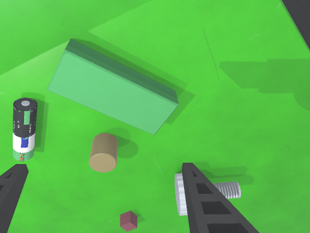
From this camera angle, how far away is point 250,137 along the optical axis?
303 millimetres

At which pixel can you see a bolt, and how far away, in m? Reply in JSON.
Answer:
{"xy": [224, 188], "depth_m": 0.316}

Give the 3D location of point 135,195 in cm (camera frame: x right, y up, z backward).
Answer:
(-2.8, -10.7, -35.6)

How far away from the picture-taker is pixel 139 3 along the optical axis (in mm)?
199

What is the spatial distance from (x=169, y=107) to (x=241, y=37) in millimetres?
90

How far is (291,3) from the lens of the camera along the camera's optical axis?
3.382 feet

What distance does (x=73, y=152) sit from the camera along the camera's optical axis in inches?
11.73

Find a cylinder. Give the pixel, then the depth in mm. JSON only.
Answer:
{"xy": [103, 152], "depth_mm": 259}

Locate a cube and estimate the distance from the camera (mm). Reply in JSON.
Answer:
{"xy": [128, 221], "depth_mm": 366}

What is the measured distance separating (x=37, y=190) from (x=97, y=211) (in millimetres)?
91

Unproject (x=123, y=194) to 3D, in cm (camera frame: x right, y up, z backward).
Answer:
(-4.4, -10.6, -35.4)

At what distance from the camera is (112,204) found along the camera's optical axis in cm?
36.6

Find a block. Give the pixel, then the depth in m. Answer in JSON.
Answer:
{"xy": [112, 88], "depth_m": 0.216}

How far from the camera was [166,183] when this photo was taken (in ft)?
1.13

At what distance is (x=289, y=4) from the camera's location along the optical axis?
103.3cm

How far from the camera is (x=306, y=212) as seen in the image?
16.25 inches
